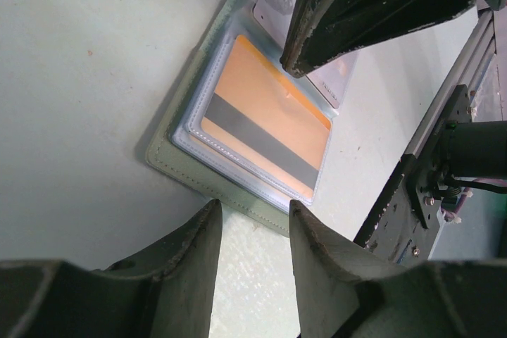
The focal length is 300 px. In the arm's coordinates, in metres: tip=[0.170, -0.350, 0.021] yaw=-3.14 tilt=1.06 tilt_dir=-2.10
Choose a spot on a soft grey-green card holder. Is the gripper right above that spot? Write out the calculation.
Soft grey-green card holder: pixel (167, 158)
Going straight down, the gripper lands at: (235, 202)
Offset right in the picture ≈ -0.038 m
Offset up in the picture ≈ 0.023 m
Picture right, in the arm's axes = (cos(yaw), sin(yaw)) = (cos(-3.14), sin(-3.14)) = (-1.000, -0.002)
Picture up, in the arm's axes = (-sin(yaw), cos(yaw)) = (0.002, -1.000)
Move = offset right × picture right + offset up × picture up = -0.038 × (-1.000, -0.002) + 0.023 × (0.002, -1.000) = (0.038, -0.023) m
New position = tip + move = (0.170, -0.350) + (0.038, -0.023) = (0.208, -0.373) m
Distance to move = √(0.038² + (-0.023)²) = 0.044 m
Lined up (within 0.02 m)? 0.044 ≥ 0.02, so no
